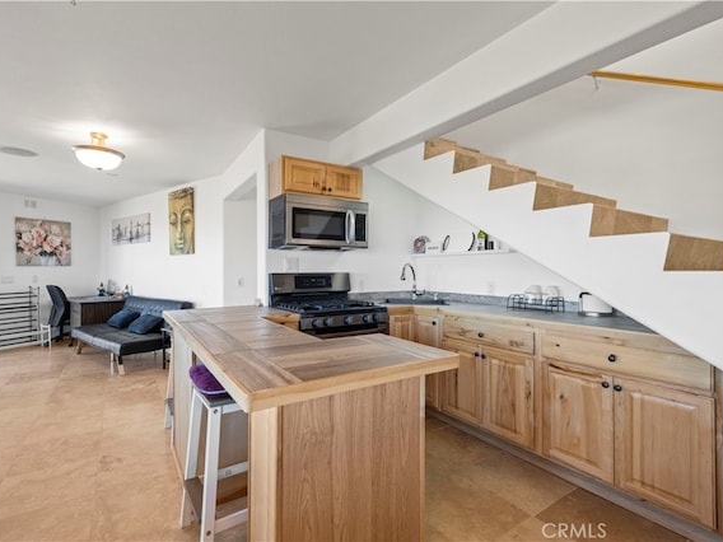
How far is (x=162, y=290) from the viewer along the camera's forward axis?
5297mm

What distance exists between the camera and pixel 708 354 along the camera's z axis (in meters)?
1.40

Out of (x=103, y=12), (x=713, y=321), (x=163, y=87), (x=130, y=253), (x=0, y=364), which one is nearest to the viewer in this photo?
(x=713, y=321)

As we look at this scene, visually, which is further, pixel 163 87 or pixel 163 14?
pixel 163 87

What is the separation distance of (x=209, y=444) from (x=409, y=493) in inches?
31.6

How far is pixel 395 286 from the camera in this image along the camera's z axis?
3756 mm

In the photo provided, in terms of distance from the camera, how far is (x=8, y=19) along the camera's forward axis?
1653 millimetres

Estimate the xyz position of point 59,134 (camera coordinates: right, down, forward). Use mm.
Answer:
(-2724, -1231, 3058)

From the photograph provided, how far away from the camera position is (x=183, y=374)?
6.57ft

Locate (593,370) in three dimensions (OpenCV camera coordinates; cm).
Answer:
(123, 53, 192)

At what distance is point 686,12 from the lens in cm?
133

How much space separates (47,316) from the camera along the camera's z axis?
18.8 feet

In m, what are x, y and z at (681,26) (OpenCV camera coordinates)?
(1.24, -0.95, 1.42)

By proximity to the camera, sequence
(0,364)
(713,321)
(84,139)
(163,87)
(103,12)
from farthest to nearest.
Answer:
(0,364), (84,139), (163,87), (103,12), (713,321)

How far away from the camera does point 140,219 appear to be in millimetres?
5664

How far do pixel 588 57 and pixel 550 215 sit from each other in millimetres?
720

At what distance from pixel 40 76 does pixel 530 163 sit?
3.48m

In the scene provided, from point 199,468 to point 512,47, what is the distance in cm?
273

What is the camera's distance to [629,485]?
179 cm

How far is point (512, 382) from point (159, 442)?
247 centimetres

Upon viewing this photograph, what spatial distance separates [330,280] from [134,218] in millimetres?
4377

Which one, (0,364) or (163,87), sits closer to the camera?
(163,87)
